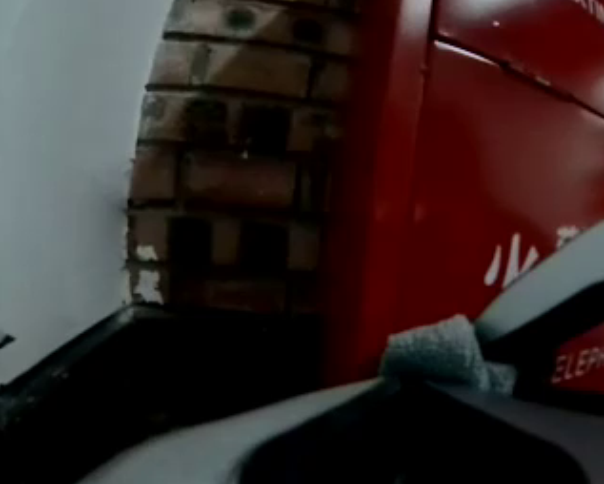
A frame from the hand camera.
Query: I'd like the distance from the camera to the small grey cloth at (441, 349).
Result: 9.1 cm
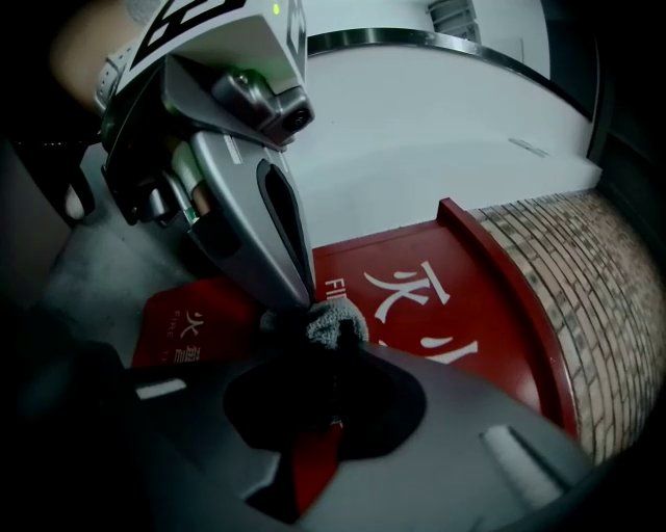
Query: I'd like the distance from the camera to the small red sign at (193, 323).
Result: 15.7 cm
